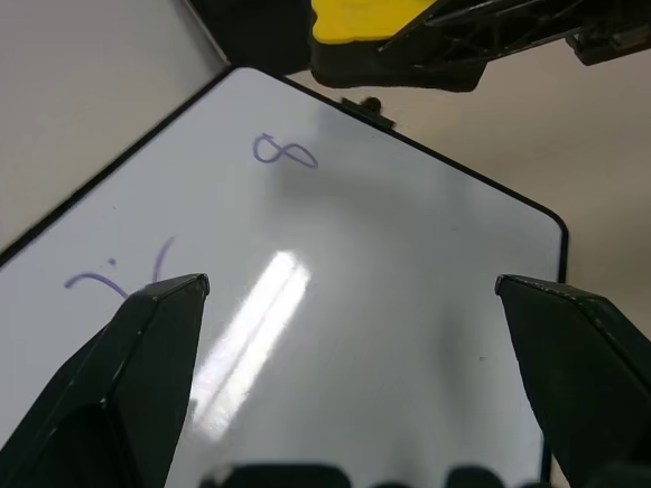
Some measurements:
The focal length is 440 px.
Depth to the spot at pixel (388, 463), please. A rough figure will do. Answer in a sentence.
The camera is 139 millimeters from the spot at pixel (388, 463).
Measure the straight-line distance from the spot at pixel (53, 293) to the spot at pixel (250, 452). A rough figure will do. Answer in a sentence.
The distance is about 85 millimeters.
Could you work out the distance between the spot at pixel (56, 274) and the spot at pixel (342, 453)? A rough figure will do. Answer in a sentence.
They're about 114 millimeters apart.
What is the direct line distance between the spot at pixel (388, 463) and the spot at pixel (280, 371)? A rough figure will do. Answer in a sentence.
My estimate is 46 millimeters.
